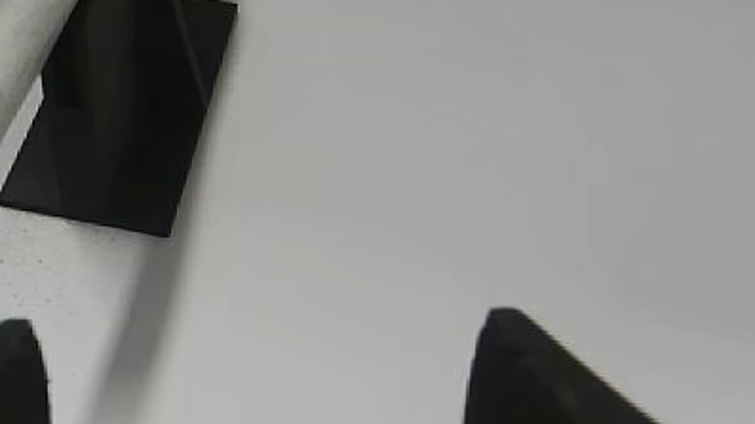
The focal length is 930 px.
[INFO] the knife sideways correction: Left 0.069 m.
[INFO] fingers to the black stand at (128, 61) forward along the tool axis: 0.285 m.
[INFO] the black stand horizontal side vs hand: Left.
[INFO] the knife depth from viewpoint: 0.281 m.
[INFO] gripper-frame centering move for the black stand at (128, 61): Left 0.053 m, down 0.039 m.
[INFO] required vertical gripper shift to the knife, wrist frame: Up 0.008 m.
